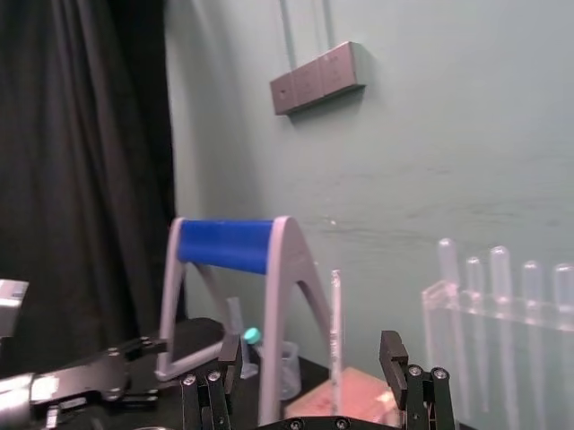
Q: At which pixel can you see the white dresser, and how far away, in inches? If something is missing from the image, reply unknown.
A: unknown
